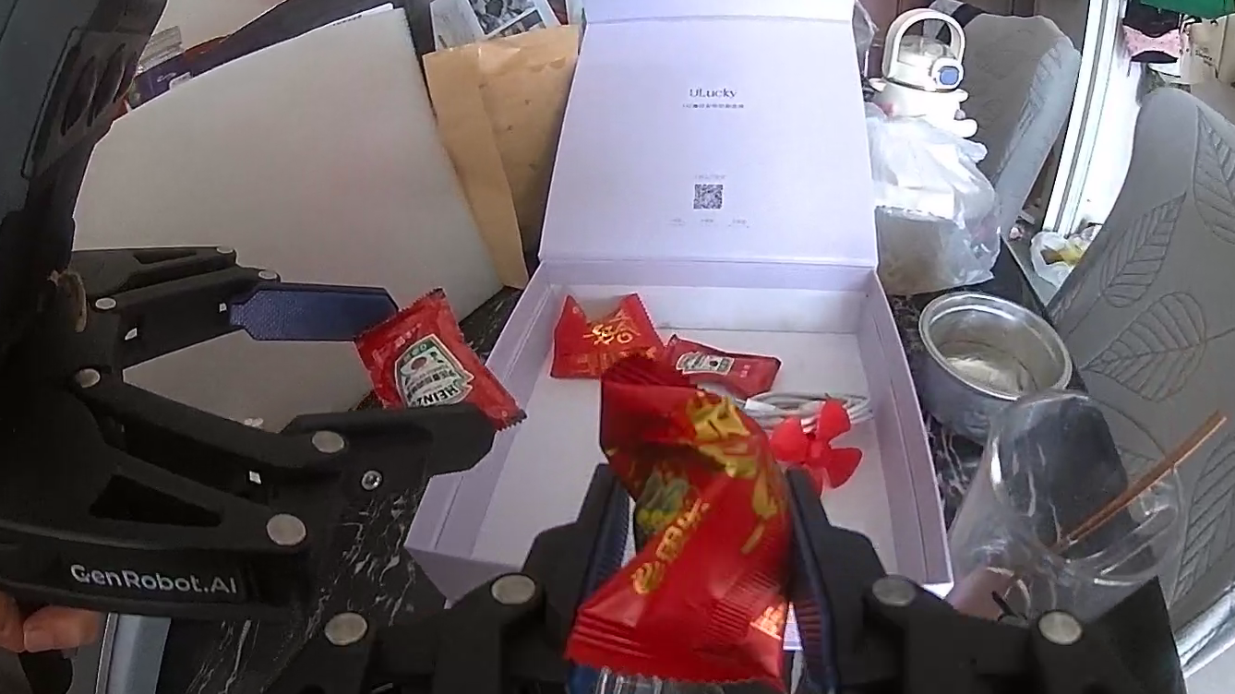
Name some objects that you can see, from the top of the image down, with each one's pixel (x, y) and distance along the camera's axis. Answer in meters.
1. gray chair: [1021, 73], 0.544 m
2. brown paper envelope: [453, 76], 0.342 m
3. brown paper envelope: [526, 80], 0.396 m
4. white plastic bag: [937, 215], 0.358 m
5. silver metal bowl: [984, 353], 0.349 m
6. white cable: [769, 410], 0.294 m
7. clear glass cup: [1050, 462], 0.188 m
8. red plastic flower: [830, 466], 0.283 m

